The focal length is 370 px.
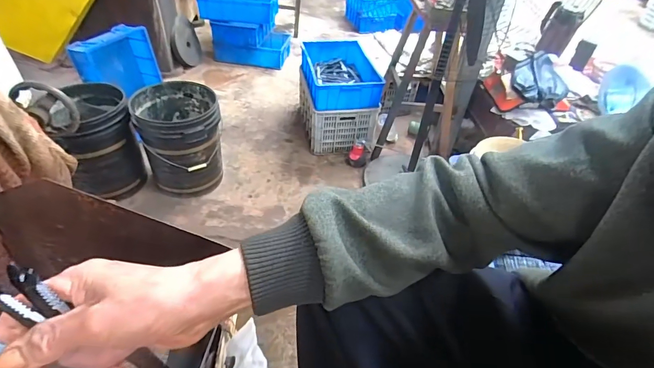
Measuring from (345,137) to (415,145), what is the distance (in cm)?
42.2

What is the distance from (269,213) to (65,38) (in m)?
1.822

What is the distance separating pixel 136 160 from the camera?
1.719 meters

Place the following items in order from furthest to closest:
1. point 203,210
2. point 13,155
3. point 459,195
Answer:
point 203,210, point 13,155, point 459,195

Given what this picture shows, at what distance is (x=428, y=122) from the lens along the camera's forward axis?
2.009m

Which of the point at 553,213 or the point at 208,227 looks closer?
the point at 553,213

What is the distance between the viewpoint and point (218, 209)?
1.761 meters

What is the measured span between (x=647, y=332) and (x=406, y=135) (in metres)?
2.069

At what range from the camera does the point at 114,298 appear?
0.244 meters

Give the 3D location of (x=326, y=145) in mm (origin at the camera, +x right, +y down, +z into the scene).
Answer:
(-1, -216, 2080)

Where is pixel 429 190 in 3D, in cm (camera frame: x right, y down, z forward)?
(8.7, 0.5, 31.3)

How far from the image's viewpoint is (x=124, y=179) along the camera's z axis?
1715 millimetres

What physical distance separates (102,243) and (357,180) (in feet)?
5.333

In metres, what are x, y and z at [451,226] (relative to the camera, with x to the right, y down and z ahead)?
(0.109, 0.037, 0.324)

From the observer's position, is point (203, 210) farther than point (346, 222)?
Yes

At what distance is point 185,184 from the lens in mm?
1717

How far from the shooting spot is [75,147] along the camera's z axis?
1.488 metres

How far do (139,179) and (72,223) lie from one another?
145.1cm

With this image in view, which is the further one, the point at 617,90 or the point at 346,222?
the point at 617,90

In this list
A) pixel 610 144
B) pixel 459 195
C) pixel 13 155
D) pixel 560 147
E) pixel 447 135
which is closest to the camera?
pixel 610 144

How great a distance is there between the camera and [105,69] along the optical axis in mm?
1971

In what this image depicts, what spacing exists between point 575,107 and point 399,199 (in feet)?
6.129

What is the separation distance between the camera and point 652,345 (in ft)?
0.767
